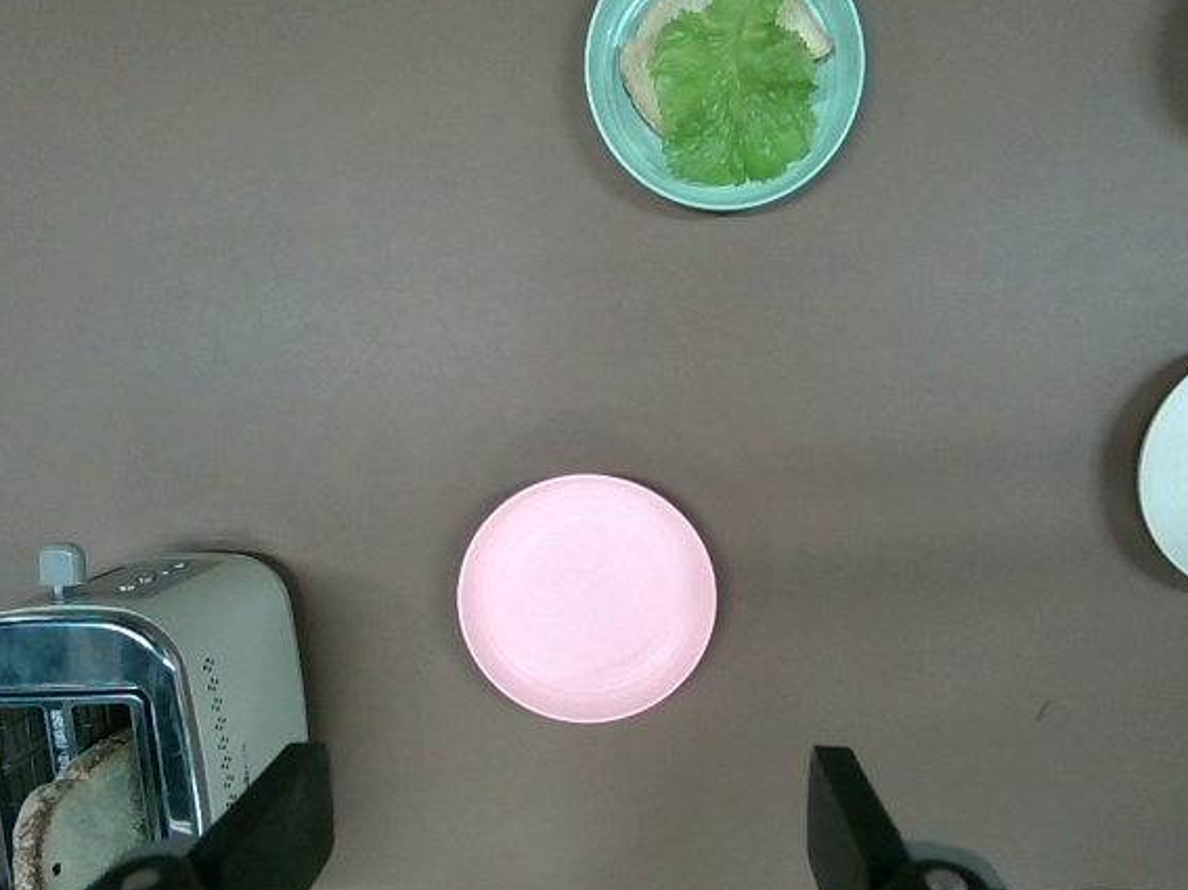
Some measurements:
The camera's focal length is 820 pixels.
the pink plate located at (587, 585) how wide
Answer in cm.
20.0
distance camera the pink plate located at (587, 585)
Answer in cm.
64.0
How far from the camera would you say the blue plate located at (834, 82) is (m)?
0.566
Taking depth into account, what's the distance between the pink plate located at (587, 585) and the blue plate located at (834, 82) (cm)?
40.8
